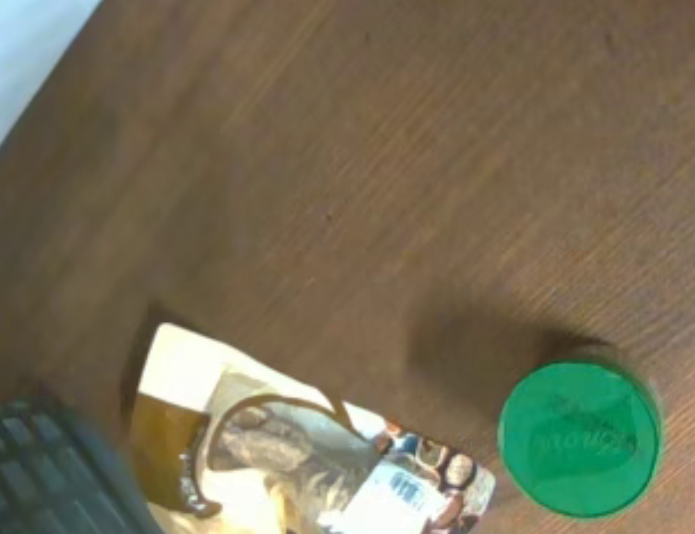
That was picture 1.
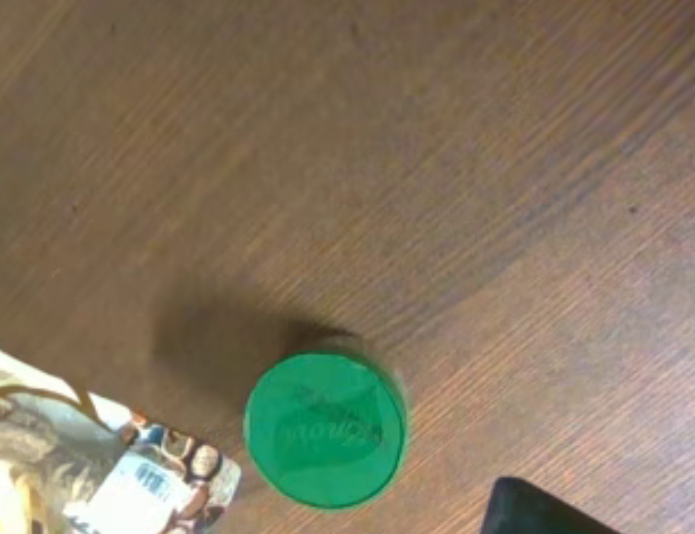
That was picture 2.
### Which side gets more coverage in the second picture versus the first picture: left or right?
Right

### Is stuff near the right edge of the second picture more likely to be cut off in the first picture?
Yes

